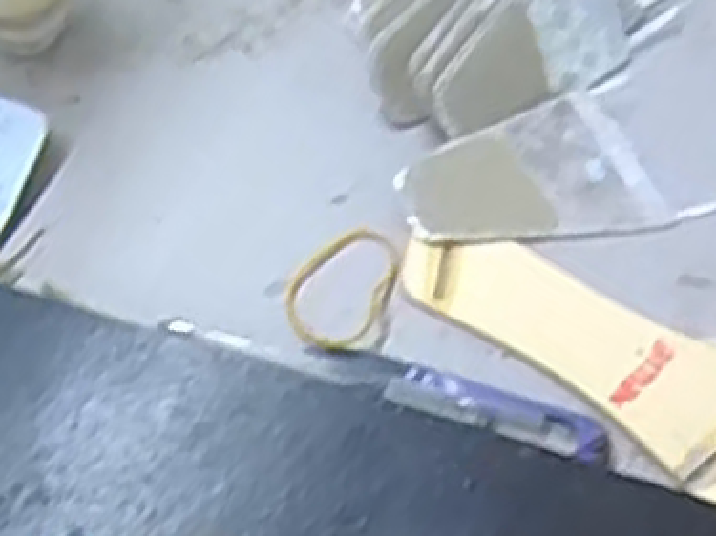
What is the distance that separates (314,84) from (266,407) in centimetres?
14.0

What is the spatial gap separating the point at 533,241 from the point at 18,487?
18.9 cm

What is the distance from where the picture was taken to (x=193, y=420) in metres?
0.406

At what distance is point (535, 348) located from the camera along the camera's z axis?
441mm

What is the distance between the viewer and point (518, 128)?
47.6cm

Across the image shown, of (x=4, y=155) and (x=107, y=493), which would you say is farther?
(x=4, y=155)

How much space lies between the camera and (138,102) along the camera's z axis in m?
0.492

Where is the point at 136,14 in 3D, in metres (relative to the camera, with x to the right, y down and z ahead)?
(-0.084, -0.097, 0.509)

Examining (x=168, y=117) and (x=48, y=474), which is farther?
(x=168, y=117)

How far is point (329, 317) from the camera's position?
44.7 centimetres

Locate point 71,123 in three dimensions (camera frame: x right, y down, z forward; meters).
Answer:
(-0.104, -0.053, 0.485)

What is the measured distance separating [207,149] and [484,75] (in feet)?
0.336

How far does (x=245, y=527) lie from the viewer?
1.279 feet

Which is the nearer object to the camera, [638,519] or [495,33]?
[638,519]

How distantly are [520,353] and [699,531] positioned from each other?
0.084m

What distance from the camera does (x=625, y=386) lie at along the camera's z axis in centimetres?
43.4

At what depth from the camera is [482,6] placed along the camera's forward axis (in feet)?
1.555

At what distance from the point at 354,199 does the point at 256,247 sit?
0.126 feet

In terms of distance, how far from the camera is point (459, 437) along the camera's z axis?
0.403m

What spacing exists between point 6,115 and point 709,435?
263 mm

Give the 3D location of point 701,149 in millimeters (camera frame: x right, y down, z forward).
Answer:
(122, -42, 475)
